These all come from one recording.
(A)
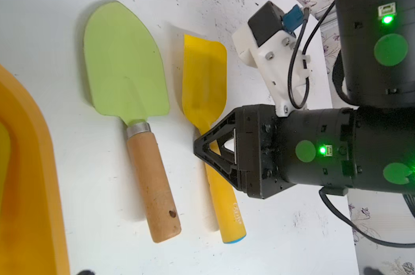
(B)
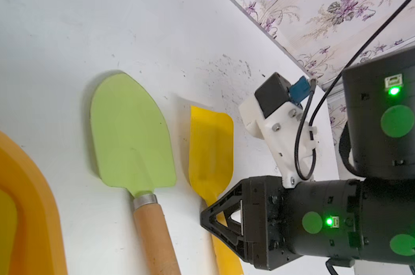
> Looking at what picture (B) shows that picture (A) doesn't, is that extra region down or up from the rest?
up
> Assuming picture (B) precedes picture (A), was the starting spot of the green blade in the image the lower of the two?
yes
